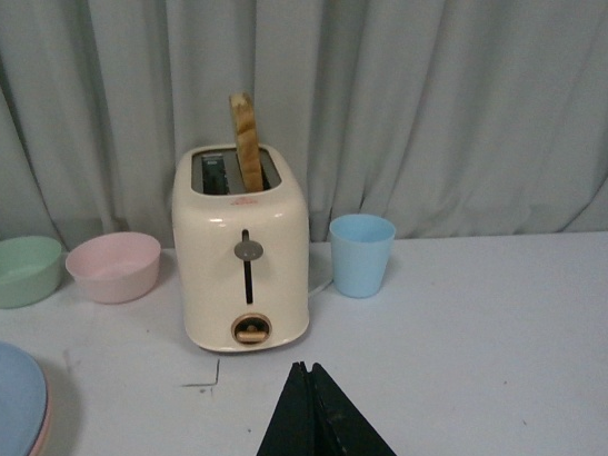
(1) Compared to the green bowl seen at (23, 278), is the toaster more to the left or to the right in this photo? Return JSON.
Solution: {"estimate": "right"}
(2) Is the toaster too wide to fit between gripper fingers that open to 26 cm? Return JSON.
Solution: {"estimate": false}
